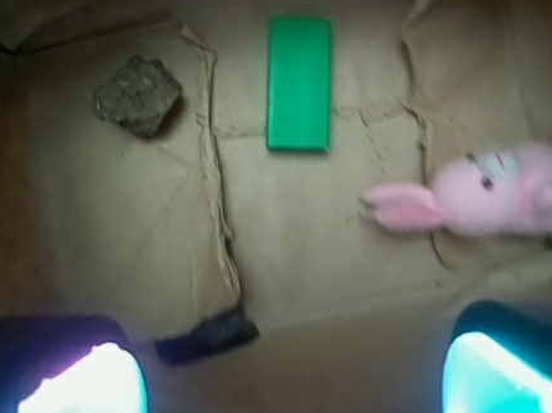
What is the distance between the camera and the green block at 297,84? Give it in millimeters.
199 millimeters
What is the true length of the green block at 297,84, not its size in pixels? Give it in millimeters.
65 millimeters
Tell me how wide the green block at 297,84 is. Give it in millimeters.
30 millimeters
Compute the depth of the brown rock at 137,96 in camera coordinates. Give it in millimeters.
195 millimeters
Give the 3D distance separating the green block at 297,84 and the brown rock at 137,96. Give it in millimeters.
75 millimeters
